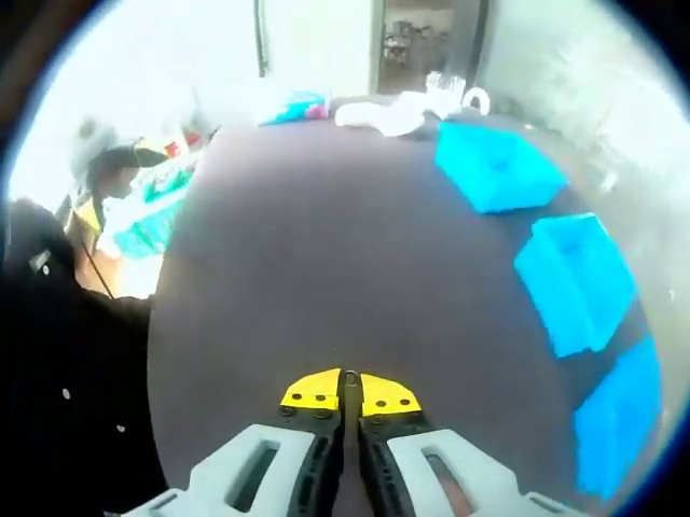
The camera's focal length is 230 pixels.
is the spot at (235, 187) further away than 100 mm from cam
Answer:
yes
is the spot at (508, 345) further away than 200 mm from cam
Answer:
no
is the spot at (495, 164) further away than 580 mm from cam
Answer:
no
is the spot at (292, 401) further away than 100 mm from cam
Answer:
no
